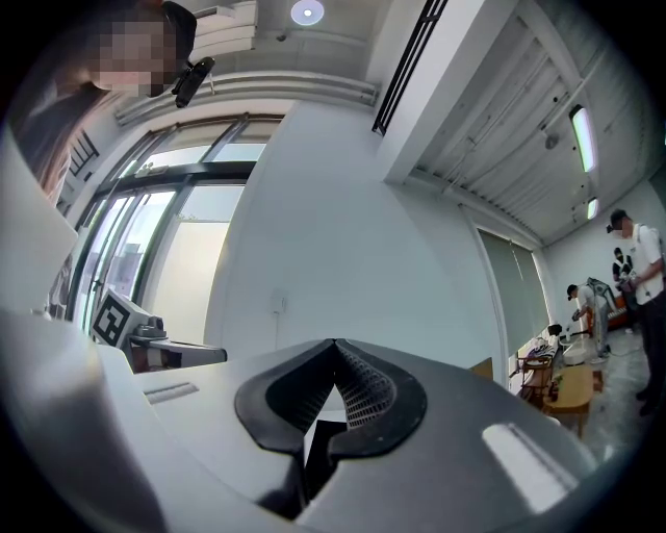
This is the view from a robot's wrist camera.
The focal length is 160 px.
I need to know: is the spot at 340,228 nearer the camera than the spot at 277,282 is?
No
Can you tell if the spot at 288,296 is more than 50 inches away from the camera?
No
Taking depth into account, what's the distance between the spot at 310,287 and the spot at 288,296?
Roughly 5.2 inches.
